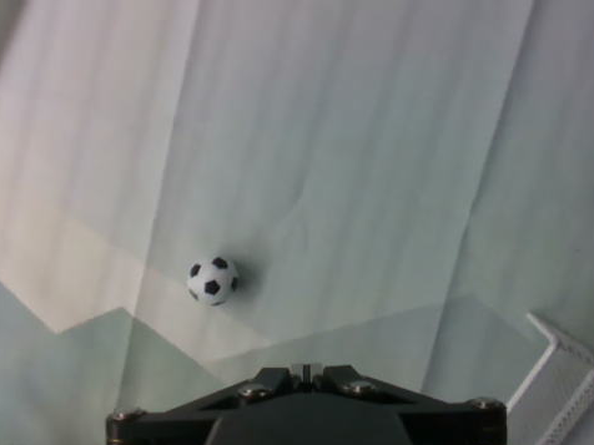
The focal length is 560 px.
More than 20 mm wide: is that true of the soccer ball seen at (211, 282)? Answer yes or no. -> yes
